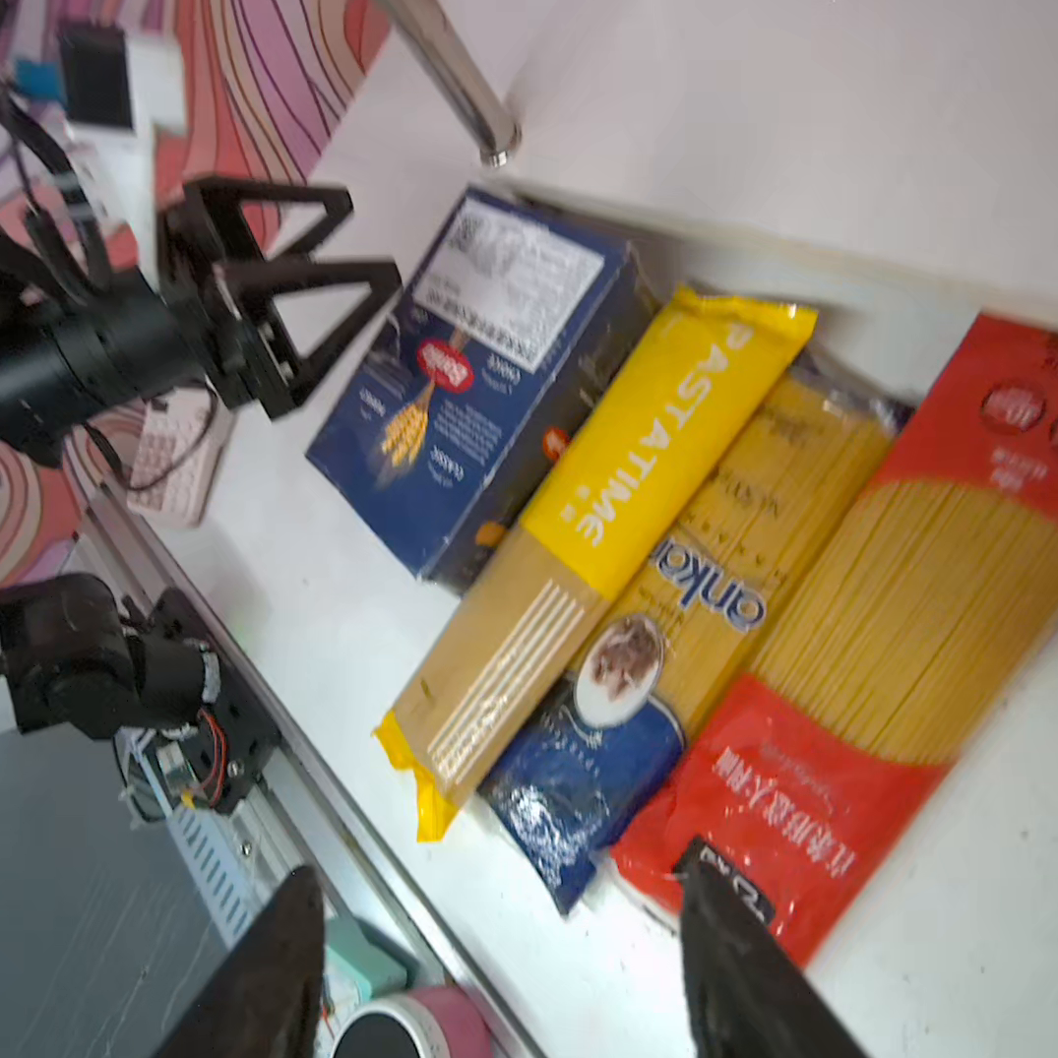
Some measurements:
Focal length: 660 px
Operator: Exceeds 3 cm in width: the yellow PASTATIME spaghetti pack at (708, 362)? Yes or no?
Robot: yes
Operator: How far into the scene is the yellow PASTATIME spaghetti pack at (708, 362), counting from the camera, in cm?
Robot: 34.3 cm
